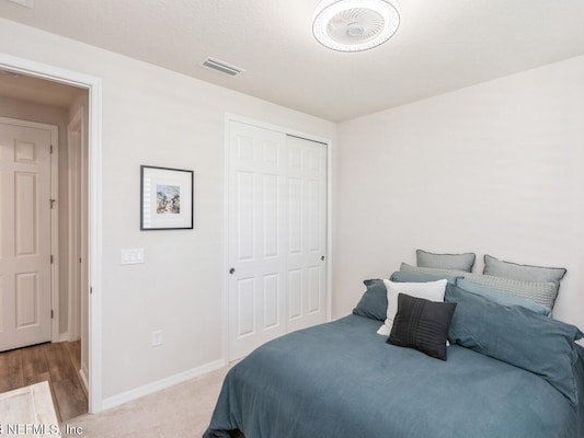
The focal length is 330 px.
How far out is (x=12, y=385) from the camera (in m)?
2.88

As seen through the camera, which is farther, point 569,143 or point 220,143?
point 220,143

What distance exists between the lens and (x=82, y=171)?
291 centimetres

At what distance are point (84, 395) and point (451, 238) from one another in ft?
10.8

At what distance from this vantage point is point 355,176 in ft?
12.7

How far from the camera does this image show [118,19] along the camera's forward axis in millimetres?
2042

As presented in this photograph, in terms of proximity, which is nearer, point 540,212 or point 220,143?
point 540,212

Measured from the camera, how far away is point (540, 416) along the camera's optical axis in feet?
4.60

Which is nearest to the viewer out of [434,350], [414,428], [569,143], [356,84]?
[414,428]

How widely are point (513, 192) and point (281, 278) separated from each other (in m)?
2.32

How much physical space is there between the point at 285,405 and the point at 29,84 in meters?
3.45

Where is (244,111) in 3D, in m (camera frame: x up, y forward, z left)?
(1.04, 3.23, 0.44)

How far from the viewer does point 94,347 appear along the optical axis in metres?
2.43

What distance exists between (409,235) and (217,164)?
1991 mm

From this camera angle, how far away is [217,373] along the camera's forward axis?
2.99 m

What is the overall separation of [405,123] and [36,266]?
13.5 ft

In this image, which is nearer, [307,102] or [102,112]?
[102,112]

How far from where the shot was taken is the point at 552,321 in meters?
1.78

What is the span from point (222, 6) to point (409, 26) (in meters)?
1.08

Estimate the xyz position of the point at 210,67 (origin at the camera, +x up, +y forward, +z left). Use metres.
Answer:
(1.18, 2.63, 0.62)

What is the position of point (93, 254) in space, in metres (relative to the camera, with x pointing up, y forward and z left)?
(-0.25, 2.43, 1.37)

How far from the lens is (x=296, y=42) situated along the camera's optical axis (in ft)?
7.18

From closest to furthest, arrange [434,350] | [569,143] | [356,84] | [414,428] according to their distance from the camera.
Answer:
[414,428] < [434,350] < [569,143] < [356,84]
